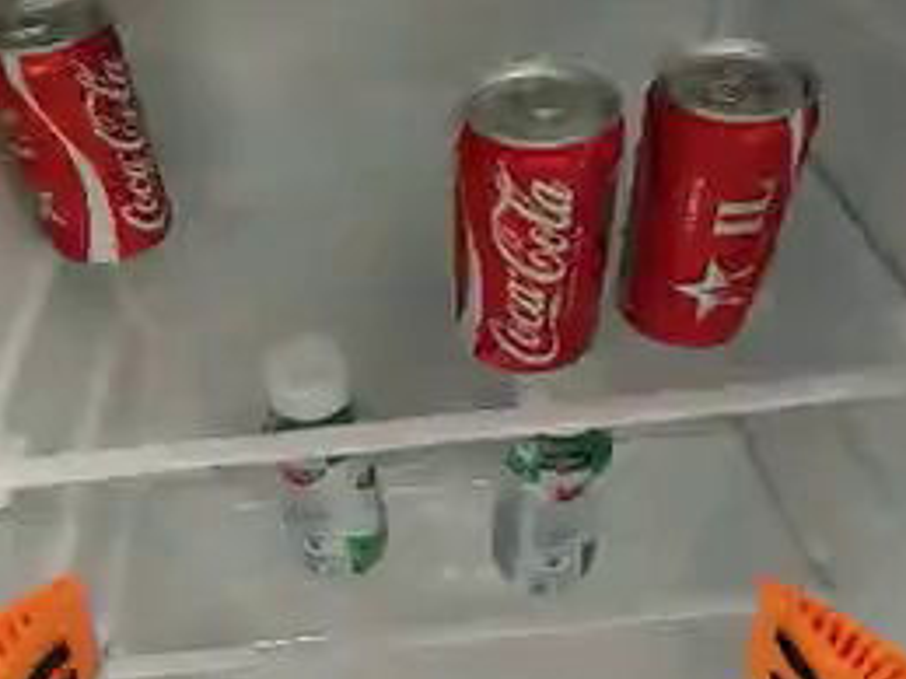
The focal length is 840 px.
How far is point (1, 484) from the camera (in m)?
0.312
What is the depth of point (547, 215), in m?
0.278
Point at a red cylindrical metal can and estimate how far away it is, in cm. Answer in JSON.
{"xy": [536, 225], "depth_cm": 28.1}
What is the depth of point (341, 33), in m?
0.468
